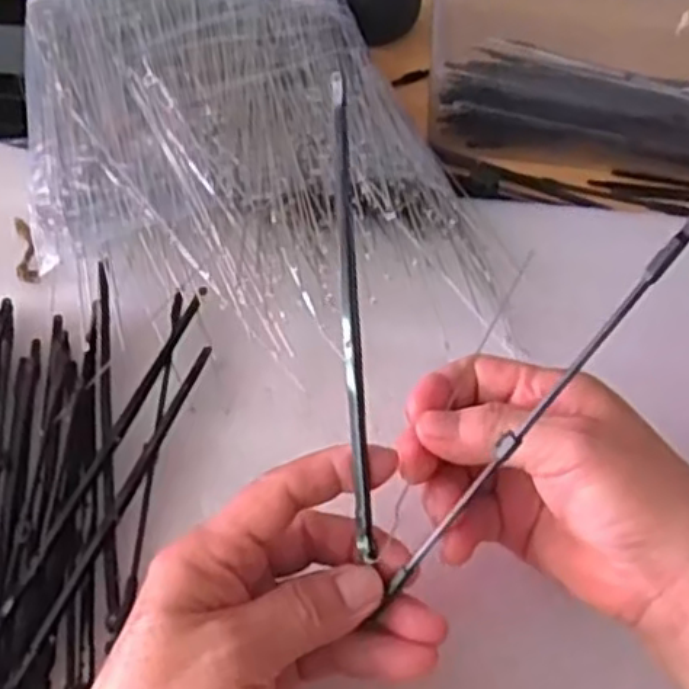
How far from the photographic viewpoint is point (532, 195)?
1.677 ft

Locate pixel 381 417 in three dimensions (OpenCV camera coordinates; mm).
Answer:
(15, 30, 370)

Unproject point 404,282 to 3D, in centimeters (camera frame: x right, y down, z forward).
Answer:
(2.9, -2.9, 42.0)

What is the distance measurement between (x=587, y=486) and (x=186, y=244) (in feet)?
0.753

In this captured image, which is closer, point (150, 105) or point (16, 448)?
point (16, 448)

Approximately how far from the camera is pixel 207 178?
448 mm

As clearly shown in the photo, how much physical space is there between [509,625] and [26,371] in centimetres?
23.9

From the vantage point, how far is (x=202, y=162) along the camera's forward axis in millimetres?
453

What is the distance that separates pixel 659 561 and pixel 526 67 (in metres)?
0.357

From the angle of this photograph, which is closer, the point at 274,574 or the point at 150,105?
the point at 274,574

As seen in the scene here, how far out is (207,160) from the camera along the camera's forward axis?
1.487 feet

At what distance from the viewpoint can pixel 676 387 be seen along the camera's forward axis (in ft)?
1.417

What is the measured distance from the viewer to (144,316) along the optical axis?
423 mm

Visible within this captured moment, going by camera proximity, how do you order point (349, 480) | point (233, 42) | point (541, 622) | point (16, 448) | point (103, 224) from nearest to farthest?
point (349, 480)
point (541, 622)
point (16, 448)
point (103, 224)
point (233, 42)

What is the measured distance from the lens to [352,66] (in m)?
0.519

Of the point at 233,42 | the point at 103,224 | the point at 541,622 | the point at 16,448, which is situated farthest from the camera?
the point at 233,42

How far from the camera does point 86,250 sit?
0.434 m

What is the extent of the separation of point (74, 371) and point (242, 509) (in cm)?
14.7

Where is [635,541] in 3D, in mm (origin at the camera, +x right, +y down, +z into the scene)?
(98, 66, 299)

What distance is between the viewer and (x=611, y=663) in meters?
0.340

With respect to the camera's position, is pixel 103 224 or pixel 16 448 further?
pixel 103 224

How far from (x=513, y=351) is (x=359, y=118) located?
0.500 ft

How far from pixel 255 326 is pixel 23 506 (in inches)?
5.04
